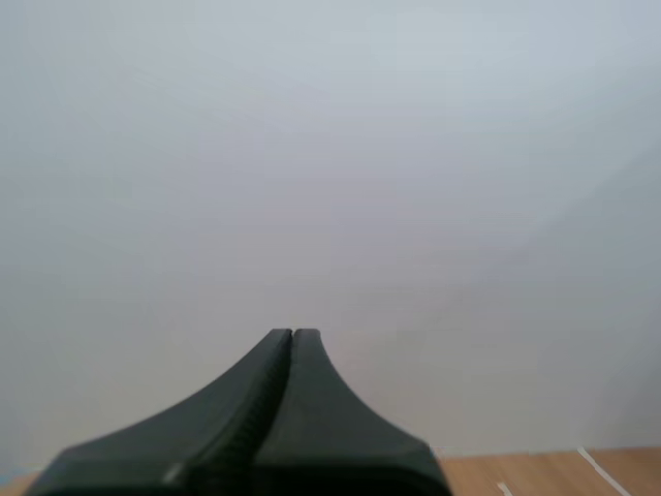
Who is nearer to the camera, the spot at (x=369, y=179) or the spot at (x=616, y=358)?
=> the spot at (x=369, y=179)
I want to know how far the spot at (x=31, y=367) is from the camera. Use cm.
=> 50.3 cm
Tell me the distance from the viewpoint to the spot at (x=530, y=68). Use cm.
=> 48.4 cm
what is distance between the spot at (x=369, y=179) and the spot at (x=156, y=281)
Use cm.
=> 29.1 cm
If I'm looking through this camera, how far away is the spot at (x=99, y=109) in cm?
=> 44.0 cm
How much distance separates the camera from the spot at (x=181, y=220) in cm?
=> 48.0 cm
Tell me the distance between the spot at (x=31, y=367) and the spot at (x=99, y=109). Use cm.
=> 33.5 cm
